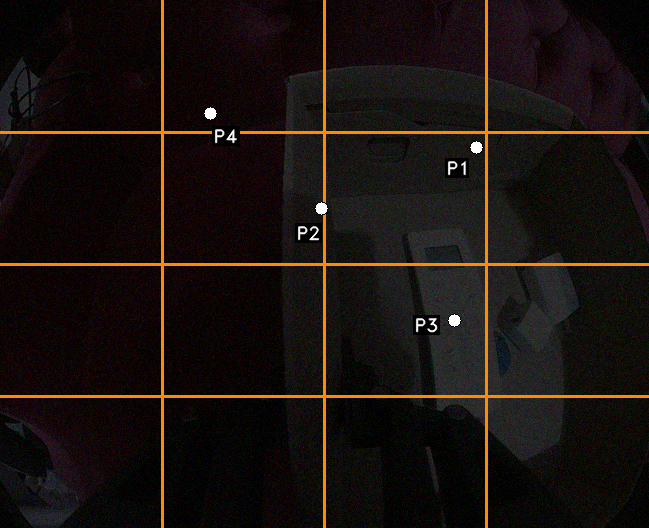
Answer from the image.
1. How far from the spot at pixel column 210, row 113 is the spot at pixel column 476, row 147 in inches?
12.0 inches
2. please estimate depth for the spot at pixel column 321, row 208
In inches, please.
4.1 inches
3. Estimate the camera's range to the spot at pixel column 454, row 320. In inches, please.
5.5 inches
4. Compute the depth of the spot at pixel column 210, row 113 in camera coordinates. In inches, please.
9.9 inches
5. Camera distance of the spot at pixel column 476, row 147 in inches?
5.5 inches
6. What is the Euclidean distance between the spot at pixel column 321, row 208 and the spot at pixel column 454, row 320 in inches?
4.2 inches
